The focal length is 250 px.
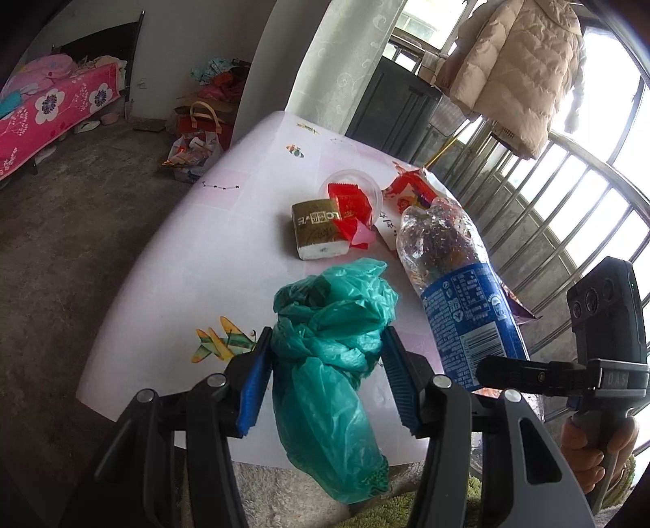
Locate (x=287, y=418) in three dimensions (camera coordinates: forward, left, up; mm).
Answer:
(84, 15, -57)

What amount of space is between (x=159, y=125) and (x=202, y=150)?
2.582 ft

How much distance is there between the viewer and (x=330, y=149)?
1.740 ft

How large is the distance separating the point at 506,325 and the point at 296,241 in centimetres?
21.3

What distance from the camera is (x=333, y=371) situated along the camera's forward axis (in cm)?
8.9

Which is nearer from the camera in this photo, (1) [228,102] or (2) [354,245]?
(2) [354,245]

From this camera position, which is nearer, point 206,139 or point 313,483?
point 313,483

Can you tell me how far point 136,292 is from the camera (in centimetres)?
17.0

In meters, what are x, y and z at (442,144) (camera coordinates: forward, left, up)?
(1.401, -0.806, 0.876)

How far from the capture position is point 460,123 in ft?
3.75

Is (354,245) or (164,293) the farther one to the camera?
(354,245)

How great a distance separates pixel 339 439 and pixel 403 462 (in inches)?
5.98

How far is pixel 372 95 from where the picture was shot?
2.789 feet

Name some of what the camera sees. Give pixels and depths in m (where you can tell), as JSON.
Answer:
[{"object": "window railing", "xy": [568, 211]}, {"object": "white table", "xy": [227, 227], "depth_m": 0.256}, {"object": "crumpled green plastic bag", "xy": [329, 345], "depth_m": 0.095}, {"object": "tissue pack", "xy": [319, 233], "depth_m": 0.258}]

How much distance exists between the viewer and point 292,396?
0.278 ft

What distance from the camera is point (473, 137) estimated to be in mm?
1366

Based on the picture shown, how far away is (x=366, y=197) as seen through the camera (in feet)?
1.03

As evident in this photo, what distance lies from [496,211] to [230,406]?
1.52 metres
